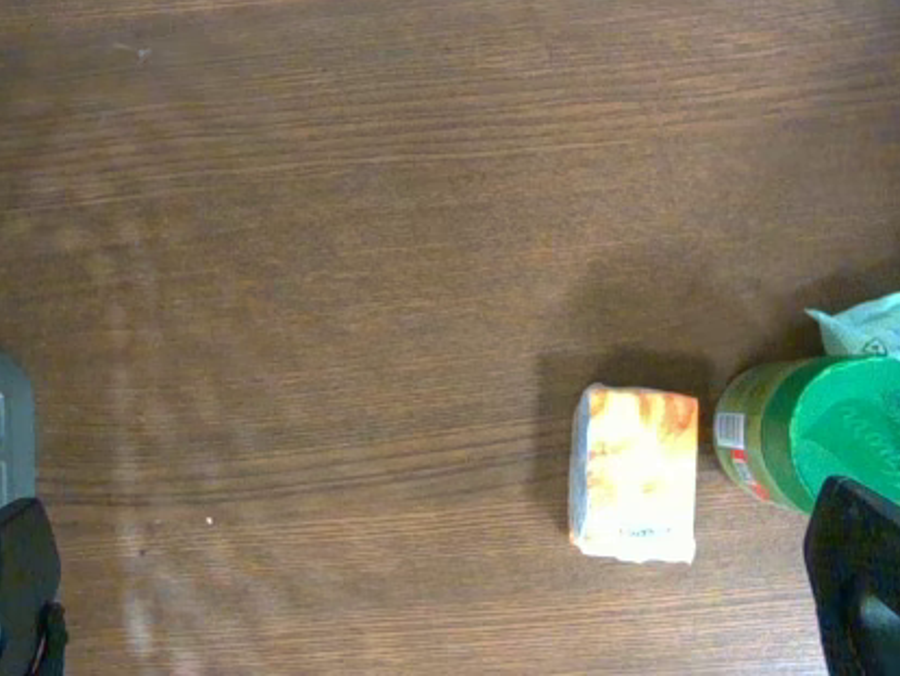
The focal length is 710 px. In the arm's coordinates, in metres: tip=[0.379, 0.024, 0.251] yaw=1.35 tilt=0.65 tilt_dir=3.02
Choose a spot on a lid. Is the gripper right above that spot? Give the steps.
Lid: pixel (879, 435)
Spot straight below the gripper: (453, 454)
Offset right in the picture ~ 0.161 m
Offset up in the picture ~ 0.012 m
Picture right, in the arm's axes = (cos(yaw), sin(yaw)) = (cos(1.35), sin(1.35)) = (0.219, 0.976)
Picture up, in the arm's axes = (-sin(yaw), cos(yaw)) = (-0.976, 0.219)
Move = offset right * picture right + offset up * picture up = 0.161 * (0.219, 0.976) + 0.012 * (-0.976, 0.219) = (0.024, 0.160) m
Target = tip + move = (0.379, 0.024) + (0.024, 0.160) = (0.403, 0.184) m
Distance to move = sqrt(0.024**2 + 0.160**2) = 0.162 m
Lined up (within 0.02 m)? 0.162 >= 0.02, so no
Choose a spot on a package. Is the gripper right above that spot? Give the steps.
Package: pixel (633, 472)
Spot straight below the gripper: (453, 454)
Offset right in the picture ~ 0.082 m
Offset up in the picture ~ -0.006 m
Picture right, in the arm's axes = (cos(yaw), sin(yaw)) = (cos(1.35), sin(1.35)) = (0.219, 0.976)
Picture up, in the arm's axes = (-sin(yaw), cos(yaw)) = (-0.976, 0.219)
Move = offset right * picture right + offset up * picture up = 0.082 * (0.219, 0.976) + (-0.006) * (-0.976, 0.219) = (0.024, 0.079) m
Target = tip + move = (0.379, 0.024) + (0.024, 0.079) = (0.403, 0.103) m
Distance to move = sqrt(0.024**2 + 0.079**2) = 0.083 m
Lined up (within 0.02 m)? 0.083 >= 0.02, so no
